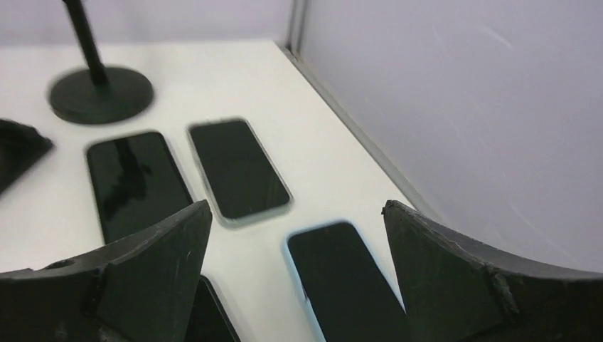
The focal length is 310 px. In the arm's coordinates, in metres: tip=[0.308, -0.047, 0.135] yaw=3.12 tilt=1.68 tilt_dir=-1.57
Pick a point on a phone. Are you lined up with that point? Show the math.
Phone: pixel (141, 192)
Going straight down, the gripper lands at: (270, 310)
Offset right in the image ≈ -0.128 m
Offset up in the image ≈ 0.094 m
Image right, in the arm's axes = (cos(yaw), sin(yaw)) = (cos(3.12), sin(3.12)) = (-1.000, 0.022)
Image up, in the arm's axes = (-sin(yaw), cos(yaw)) = (-0.022, -1.000)
Move = offset right × image right + offset up × image up = -0.128 × (-1.000, 0.022) + 0.094 × (-0.022, -1.000) = (0.126, -0.097) m
New position = tip + move = (0.308, -0.047) + (0.126, -0.097) = (0.434, -0.144) m
Length of the move = √(0.126² + (-0.097)²) = 0.159 m
Lined up (within 0.02 m)? 0.159 ≥ 0.02, so no
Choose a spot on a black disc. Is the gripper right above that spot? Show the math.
Black disc: pixel (87, 103)
Going straight down, the gripper lands at: (270, 310)
Offset right in the image ≈ -0.229 m
Offset up in the image ≈ 0.209 m
Image right, in the arm's axes = (cos(yaw), sin(yaw)) = (cos(3.12), sin(3.12)) = (-1.000, 0.022)
Image up, in the arm's axes = (-sin(yaw), cos(yaw)) = (-0.022, -1.000)
Move = offset right × image right + offset up × image up = -0.229 × (-1.000, 0.022) + 0.209 × (-0.022, -1.000) = (0.224, -0.214) m
New position = tip + move = (0.308, -0.047) + (0.224, -0.214) = (0.532, -0.261) m
Length of the move = √(0.224² + (-0.214)²) = 0.310 m
Lined up (within 0.02 m)? 0.310 ≥ 0.02, so no
